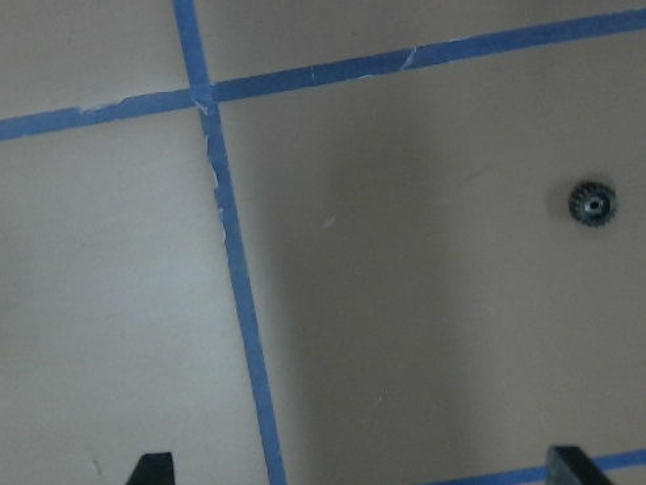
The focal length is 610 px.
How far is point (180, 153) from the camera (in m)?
0.311
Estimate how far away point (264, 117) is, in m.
0.306
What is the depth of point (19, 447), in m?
0.353
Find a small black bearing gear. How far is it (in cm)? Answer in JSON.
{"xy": [591, 203], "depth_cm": 31.1}
